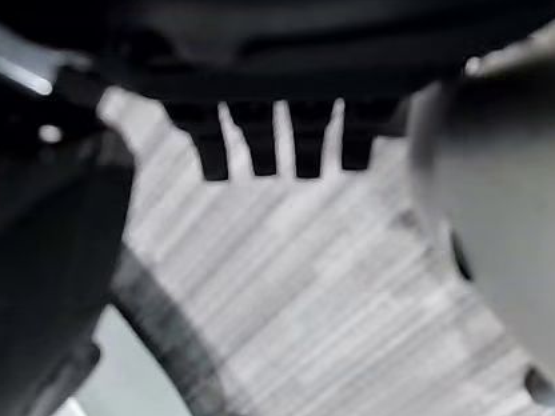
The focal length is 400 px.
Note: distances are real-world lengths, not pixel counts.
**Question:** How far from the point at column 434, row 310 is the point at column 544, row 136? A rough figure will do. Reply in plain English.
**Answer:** As the crow flies, the point at column 544, row 136 to the point at column 434, row 310 is 575mm.

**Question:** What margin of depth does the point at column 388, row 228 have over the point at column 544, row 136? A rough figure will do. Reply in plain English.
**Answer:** The depth of the point at column 388, row 228 exceeds that of the point at column 544, row 136 by 524mm.

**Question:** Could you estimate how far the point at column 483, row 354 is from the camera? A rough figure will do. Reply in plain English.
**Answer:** The point at column 483, row 354 has a depth from the camera of 586mm.

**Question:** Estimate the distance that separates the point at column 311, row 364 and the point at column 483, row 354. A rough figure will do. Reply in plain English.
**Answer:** Measured point to point, the point at column 311, row 364 and the point at column 483, row 354 are 272mm apart.

